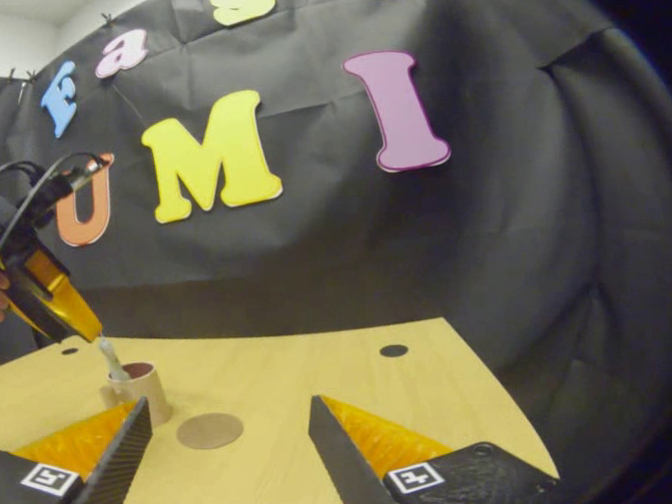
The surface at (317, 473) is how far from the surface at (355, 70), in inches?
30.1
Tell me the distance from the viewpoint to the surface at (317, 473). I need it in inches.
10.2
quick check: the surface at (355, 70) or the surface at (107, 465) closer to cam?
surface at (107, 465)
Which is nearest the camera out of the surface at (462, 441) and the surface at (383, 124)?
surface at (462, 441)
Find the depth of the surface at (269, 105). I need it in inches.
24.9
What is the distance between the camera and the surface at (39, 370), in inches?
19.6
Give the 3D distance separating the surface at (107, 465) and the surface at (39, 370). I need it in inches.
33.2
